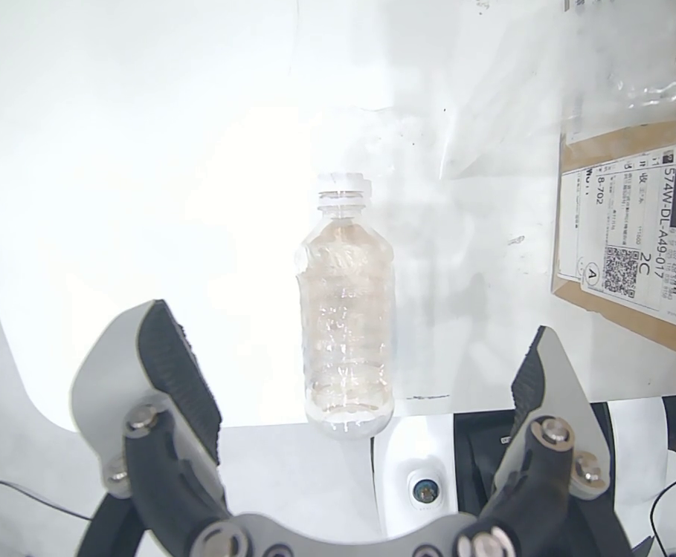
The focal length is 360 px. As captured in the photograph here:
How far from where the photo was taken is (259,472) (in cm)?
102.7

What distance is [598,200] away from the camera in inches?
8.31

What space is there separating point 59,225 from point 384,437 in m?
0.576

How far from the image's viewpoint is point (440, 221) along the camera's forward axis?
0.269 meters

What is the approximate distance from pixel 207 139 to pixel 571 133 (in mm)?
254

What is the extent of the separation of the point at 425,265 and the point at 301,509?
3.501 feet

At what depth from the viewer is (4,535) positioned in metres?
1.068

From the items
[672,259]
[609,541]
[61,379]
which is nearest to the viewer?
[609,541]

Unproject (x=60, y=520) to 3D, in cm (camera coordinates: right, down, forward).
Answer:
(-89.4, 77.1, 104.8)

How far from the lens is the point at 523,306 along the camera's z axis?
0.280m

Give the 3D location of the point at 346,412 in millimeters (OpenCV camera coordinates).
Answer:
(6, 95, 244)

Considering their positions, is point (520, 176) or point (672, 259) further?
point (520, 176)

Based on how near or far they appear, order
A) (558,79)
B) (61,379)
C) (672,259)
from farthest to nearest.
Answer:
(61,379) → (558,79) → (672,259)

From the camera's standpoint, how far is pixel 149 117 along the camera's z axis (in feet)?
0.863

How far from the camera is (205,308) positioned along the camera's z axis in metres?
0.291

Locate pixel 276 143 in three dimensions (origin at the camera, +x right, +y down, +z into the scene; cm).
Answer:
(-4.4, -9.6, 26.3)

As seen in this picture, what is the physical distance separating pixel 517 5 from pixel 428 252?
0.175 metres

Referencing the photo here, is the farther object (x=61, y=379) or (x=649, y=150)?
(x=61, y=379)

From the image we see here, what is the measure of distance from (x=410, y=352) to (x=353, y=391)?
0.069 metres

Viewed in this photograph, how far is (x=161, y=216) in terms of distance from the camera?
277mm

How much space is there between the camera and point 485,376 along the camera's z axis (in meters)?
0.293

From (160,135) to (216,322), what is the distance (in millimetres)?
144

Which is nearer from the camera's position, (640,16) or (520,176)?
(640,16)
